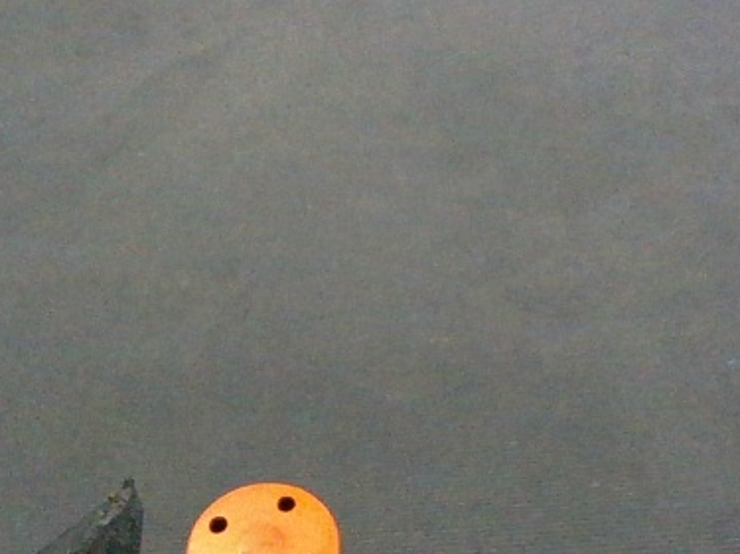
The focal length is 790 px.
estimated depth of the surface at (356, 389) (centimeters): 37.6
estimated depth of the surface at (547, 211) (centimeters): 48.7
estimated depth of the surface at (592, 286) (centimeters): 43.1
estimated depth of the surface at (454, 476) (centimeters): 33.4
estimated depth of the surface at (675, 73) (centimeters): 62.6
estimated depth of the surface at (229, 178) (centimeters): 52.9
